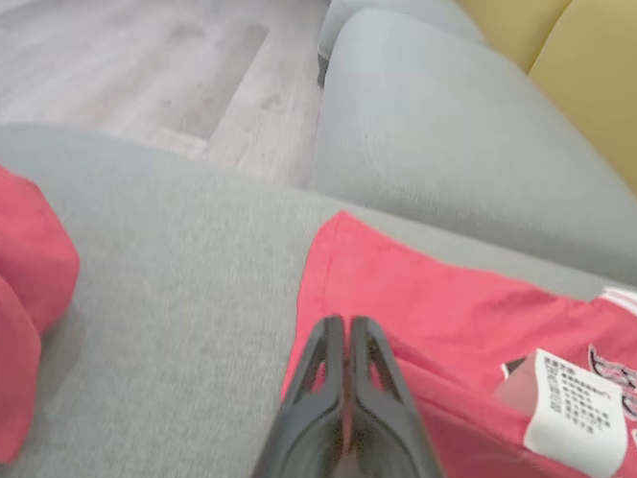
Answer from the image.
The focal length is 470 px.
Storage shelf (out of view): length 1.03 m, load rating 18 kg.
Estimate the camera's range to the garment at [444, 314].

Maybe 0.332 m.

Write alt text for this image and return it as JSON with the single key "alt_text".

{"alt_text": "Gripper jaws over red cloth with a white label on grey upholstery"}

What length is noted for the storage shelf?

1.03 m

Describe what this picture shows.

A gripper points down at red fabric with a printed white label, lying on a grey padded surface, with more grey and yellow upholstery and a pale wood-look floor behind.

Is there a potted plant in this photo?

No, there isn't one.

